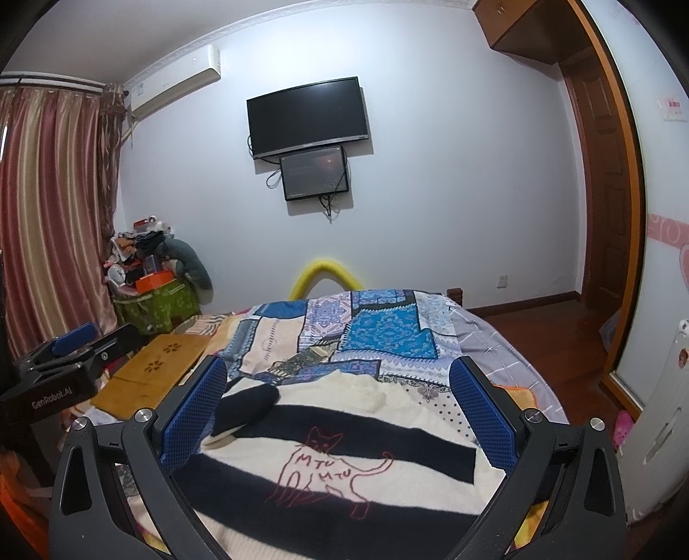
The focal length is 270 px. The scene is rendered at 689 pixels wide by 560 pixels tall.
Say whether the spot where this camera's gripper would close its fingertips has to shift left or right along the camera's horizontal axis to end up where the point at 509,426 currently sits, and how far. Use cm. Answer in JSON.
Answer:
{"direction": "right", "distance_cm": 5.5}

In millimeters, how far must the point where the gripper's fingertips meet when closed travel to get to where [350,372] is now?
465

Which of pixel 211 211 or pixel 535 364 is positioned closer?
pixel 535 364

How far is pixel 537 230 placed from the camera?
1.525 metres

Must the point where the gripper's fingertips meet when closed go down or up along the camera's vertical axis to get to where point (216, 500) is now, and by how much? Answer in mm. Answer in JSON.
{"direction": "down", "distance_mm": 219}

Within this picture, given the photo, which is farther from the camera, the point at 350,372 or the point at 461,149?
the point at 461,149

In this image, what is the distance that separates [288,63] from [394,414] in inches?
78.16

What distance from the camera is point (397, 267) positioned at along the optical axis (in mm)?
1702

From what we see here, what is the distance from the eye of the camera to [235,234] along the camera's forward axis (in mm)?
1715

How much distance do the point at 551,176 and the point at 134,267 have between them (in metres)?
3.152

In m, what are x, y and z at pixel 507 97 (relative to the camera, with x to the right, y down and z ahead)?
(1.223, -1.343, 1.237)

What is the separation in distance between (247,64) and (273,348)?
1880 millimetres

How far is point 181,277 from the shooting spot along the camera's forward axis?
1.667m

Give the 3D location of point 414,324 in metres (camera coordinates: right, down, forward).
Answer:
(0.232, 0.113, 0.758)

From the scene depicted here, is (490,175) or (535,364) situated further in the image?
(490,175)

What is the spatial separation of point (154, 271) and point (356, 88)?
5.671 feet

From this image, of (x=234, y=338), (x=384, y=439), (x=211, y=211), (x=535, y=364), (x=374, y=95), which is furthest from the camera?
(x=211, y=211)

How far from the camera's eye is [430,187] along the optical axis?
152.1cm

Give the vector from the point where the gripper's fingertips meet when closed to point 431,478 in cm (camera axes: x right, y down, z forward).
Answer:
(12.5, 21.7, 13.8)

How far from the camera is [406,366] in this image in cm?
57.9

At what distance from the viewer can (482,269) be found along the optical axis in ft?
5.439

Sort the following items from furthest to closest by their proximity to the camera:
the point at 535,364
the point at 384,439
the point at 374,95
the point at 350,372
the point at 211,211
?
the point at 211,211
the point at 374,95
the point at 535,364
the point at 350,372
the point at 384,439

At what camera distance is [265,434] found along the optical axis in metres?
0.386

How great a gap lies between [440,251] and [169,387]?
1.640 meters

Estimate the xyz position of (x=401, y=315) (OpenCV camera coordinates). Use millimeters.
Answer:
(204, 92, 814)

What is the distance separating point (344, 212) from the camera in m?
1.618

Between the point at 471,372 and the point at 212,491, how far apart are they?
0.331 meters
